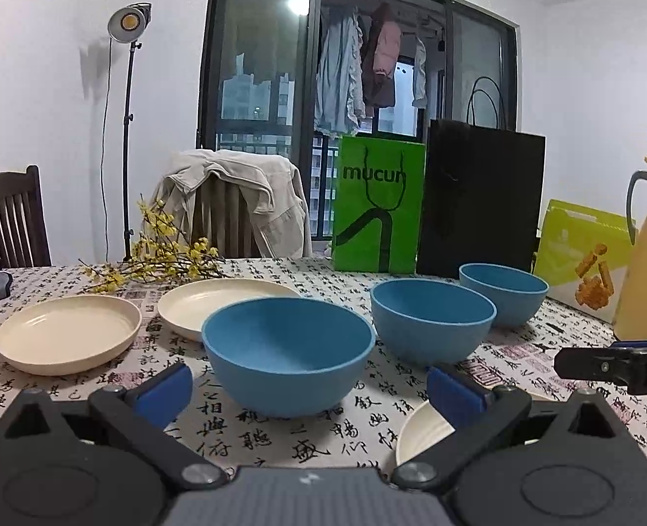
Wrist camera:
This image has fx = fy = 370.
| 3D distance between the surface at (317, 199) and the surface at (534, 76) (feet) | 8 |
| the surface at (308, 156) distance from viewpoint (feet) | 7 |
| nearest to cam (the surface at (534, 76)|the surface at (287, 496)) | surface at (287, 496) |
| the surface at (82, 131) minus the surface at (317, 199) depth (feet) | -8 |
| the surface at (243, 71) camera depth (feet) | 7 |
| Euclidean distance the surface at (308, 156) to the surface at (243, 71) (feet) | 2 |
